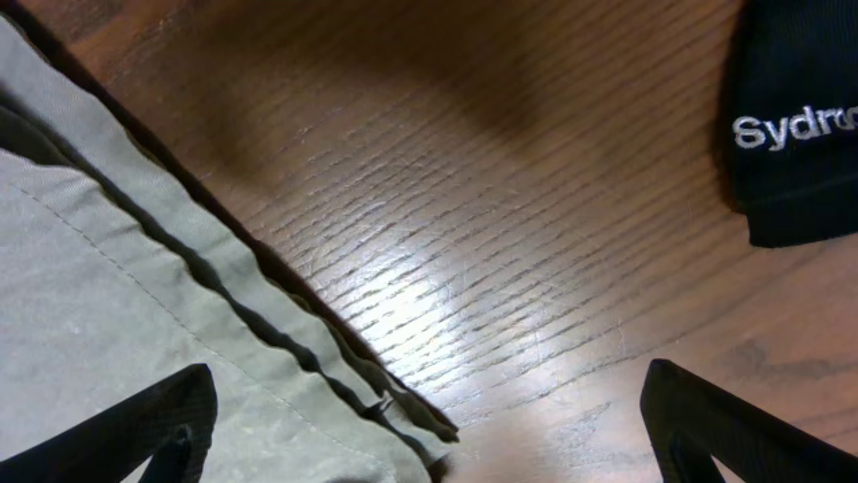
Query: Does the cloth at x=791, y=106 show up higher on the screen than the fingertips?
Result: yes
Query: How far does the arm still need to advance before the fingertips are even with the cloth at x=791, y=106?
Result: about 5.5 centimetres
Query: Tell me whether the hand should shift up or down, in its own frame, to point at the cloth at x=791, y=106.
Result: up
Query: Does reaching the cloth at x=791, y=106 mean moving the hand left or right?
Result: right
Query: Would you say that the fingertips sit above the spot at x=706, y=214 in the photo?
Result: no
